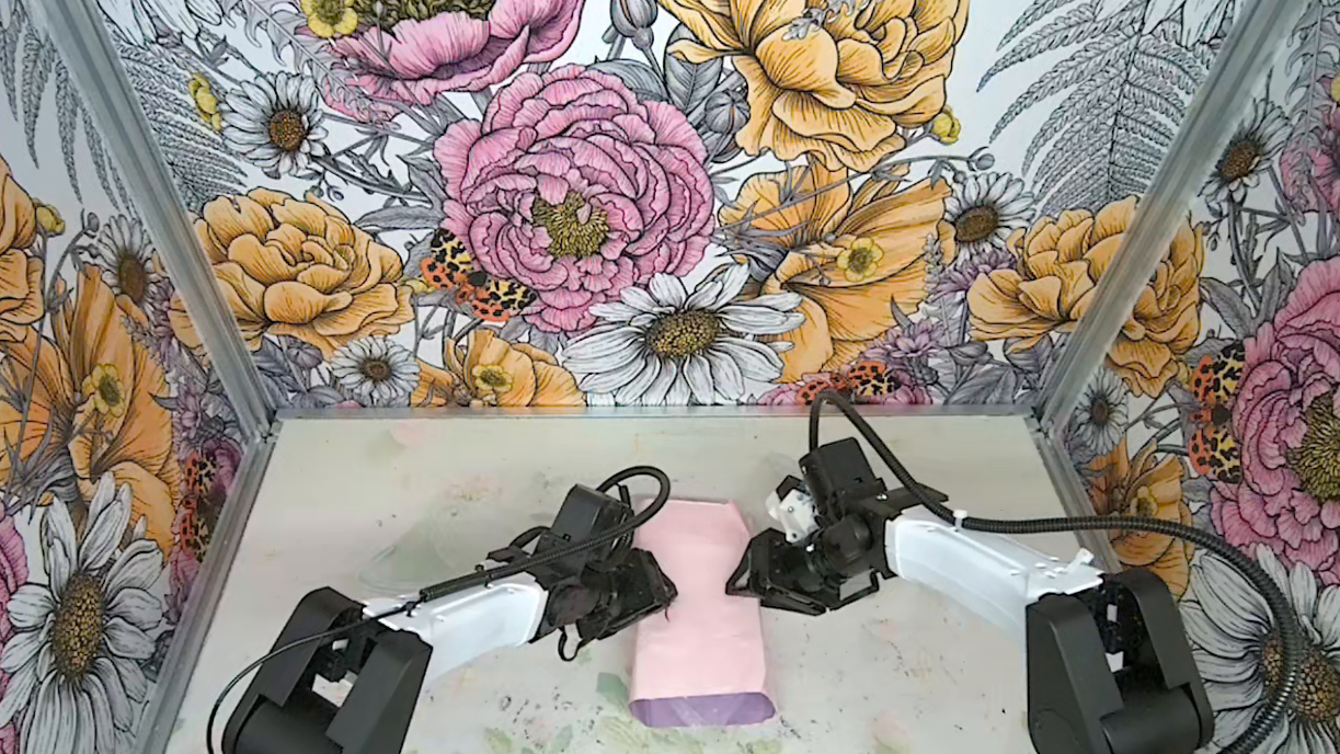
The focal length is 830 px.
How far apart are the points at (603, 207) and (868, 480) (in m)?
0.490
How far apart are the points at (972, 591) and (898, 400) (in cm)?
72.0
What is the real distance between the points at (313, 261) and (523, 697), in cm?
62.8
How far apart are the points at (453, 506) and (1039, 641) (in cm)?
79.1
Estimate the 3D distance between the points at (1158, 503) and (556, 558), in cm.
79.5
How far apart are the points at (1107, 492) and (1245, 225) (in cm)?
38.7
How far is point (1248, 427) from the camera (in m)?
0.902
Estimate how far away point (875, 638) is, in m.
1.001
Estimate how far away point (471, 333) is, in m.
1.185
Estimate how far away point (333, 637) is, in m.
0.558
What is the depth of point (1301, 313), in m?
0.837
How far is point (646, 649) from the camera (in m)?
0.909
